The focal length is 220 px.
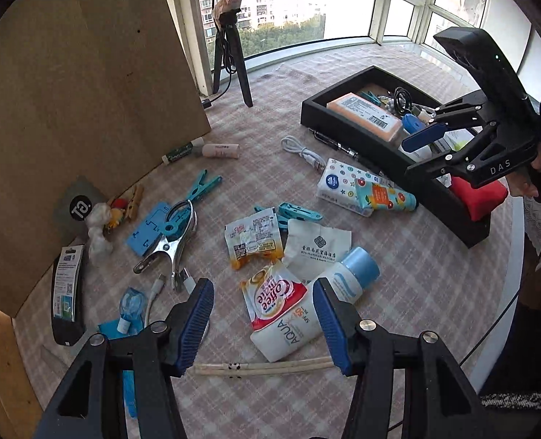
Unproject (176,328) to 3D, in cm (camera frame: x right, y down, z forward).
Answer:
(-3.6, 4.2, 7.4)

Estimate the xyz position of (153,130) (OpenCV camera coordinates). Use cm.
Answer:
(-16.7, -12.9, 27.0)

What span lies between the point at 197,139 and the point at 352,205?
0.24 m

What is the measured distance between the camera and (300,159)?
0.31 m

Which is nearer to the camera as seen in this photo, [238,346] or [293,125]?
[238,346]

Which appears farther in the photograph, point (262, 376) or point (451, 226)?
point (451, 226)

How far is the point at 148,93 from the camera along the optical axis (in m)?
0.23

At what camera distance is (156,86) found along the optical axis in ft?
0.77

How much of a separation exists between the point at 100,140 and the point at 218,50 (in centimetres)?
25.4

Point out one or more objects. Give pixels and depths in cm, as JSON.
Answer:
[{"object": "glossy sunscreen tube", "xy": [297, 321], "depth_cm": 18.4}]

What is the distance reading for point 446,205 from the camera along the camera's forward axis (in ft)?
0.79

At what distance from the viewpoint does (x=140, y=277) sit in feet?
0.74

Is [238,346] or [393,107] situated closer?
[238,346]

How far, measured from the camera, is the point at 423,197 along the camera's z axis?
0.27 meters

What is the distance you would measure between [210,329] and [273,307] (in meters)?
0.07

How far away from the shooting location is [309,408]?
6.30 inches

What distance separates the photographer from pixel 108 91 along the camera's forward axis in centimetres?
19.0

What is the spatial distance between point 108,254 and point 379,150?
388 millimetres
